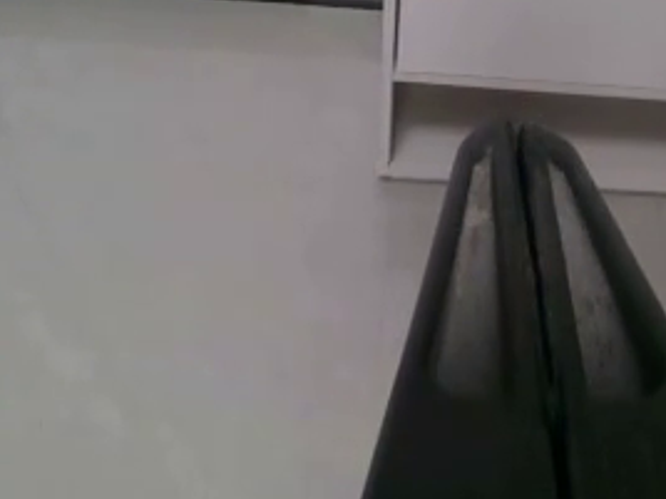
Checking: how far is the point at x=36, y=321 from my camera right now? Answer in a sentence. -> The distance between the lens and the point at x=36, y=321 is 769 millimetres.
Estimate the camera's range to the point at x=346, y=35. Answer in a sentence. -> The z-distance from the camera to the point at x=346, y=35 is 952 millimetres.
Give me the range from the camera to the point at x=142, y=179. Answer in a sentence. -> The point at x=142, y=179 lies at roughly 854 millimetres from the camera.
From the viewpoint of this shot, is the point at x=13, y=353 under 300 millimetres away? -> no
